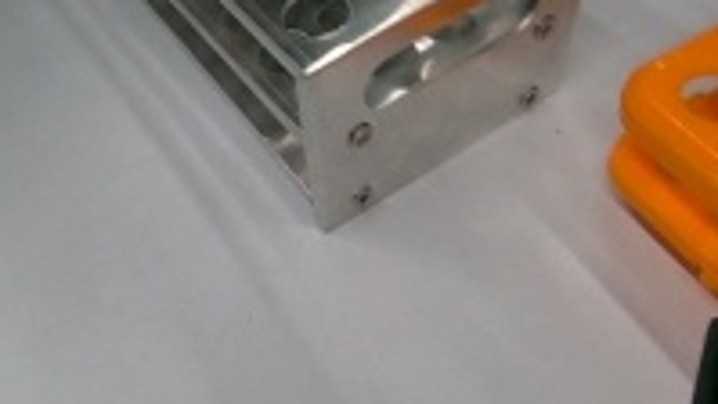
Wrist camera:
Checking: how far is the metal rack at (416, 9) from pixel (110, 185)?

5.3 inches

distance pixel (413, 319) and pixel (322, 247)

1.6 inches

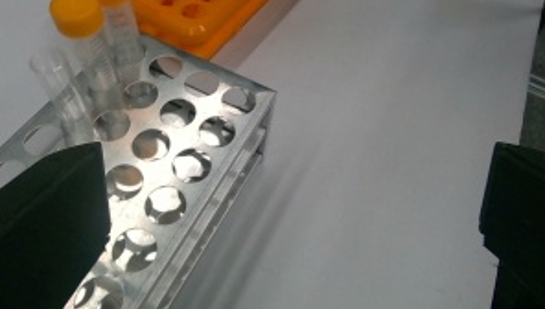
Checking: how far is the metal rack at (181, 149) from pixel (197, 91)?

1.5 inches

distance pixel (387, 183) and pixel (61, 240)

9.7 inches

